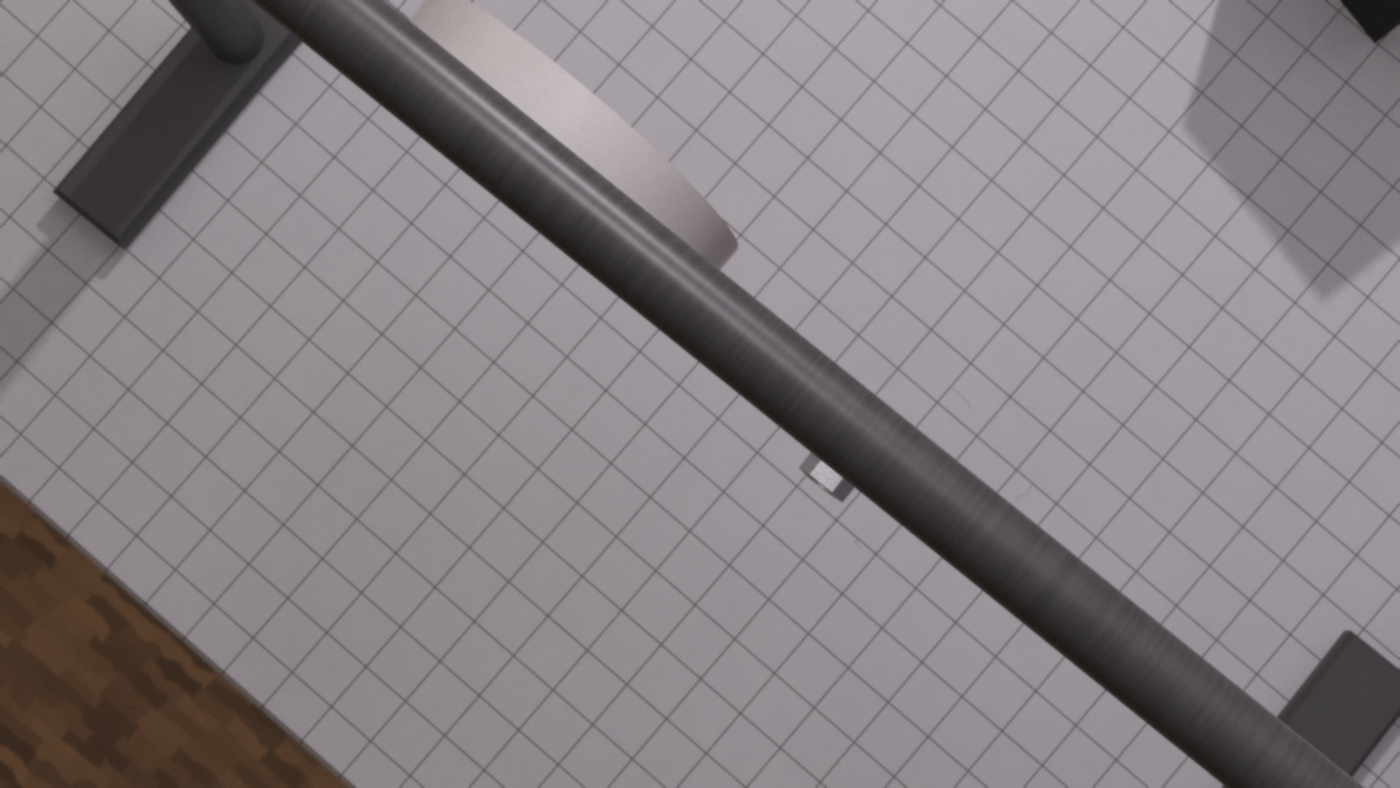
In three-dimensional space, how far apart are the nut at (826, 477) and the point at (46, 536)? Answer in a sentence.
The distance of the nut at (826, 477) from the point at (46, 536) is about 97.3 cm.

How far away does the point at (949, 573) sit from the point where this was shot? Answer in a sentence.
The camera is separated from the point at (949, 573) by 83.6 cm.

Where along the depth axis is the nut at (826, 477), counting from the camera? Answer in a sentence.
In this image, the depth of the nut at (826, 477) is roughly 64.4 cm.

What depth does the camera see the point at (685, 198) at? Answer in a sentence.
Measured from the camera, the point at (685, 198) is 57.8 cm away.

Which object has the greater depth, the point at (46, 536) or the point at (77, 91)? Answer in a sentence.
Of the two, the point at (46, 536) and the point at (77, 91), the farther is the point at (46, 536).

Distance from camera: which is greater, the point at (779, 394) or the point at (313, 683)? Answer in a sentence.
Comparing the point at (779, 394) with the point at (313, 683), the object at greater depth is the point at (313, 683).

More than 60 cm between the camera and the point at (418, 665)? Return a boolean.
true

